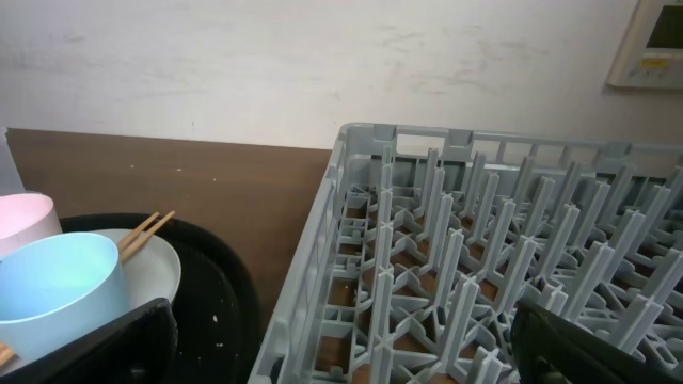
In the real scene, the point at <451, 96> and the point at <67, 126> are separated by 28.8 inches, point to point.
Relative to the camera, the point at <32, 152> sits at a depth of 23.6 inches.
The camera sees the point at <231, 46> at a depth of 22.4 inches.
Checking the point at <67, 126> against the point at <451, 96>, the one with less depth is the point at <451, 96>.
